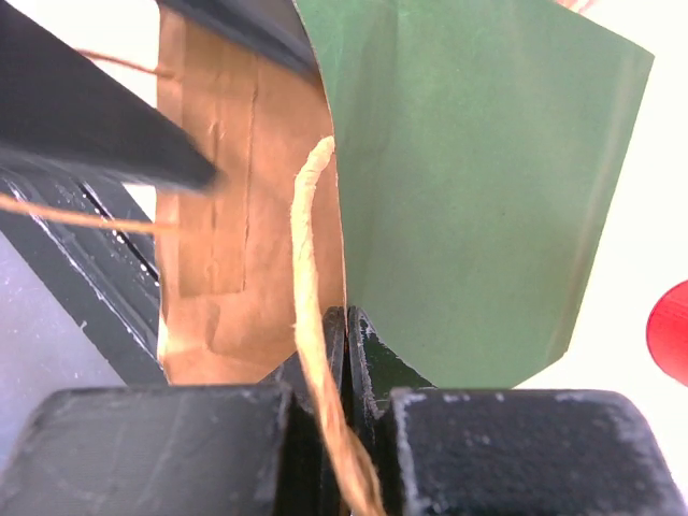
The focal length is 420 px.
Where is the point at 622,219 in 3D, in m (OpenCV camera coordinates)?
(0.247, -0.041, 0.383)

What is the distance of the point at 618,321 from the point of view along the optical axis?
1.298 ft

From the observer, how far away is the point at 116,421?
0.105 ft

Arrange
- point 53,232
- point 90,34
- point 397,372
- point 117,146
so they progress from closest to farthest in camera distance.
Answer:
point 397,372 → point 117,146 → point 90,34 → point 53,232

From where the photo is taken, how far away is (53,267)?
1.556 feet

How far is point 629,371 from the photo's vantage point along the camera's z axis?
0.401m

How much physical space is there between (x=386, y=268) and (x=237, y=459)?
0.419 ft

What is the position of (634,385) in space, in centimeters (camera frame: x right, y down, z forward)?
(27.1, 11.6, 40.1)

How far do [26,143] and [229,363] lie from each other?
0.162 m

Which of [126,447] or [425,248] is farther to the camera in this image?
[425,248]

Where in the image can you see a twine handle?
(306,247)

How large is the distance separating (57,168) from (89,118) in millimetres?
18

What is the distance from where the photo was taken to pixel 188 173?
0.127 m

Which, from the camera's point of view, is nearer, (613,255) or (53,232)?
(613,255)

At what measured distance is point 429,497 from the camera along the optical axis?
2.9cm

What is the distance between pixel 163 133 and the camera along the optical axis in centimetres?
12.9

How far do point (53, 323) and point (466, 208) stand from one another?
509 mm

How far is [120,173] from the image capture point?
0.113 m
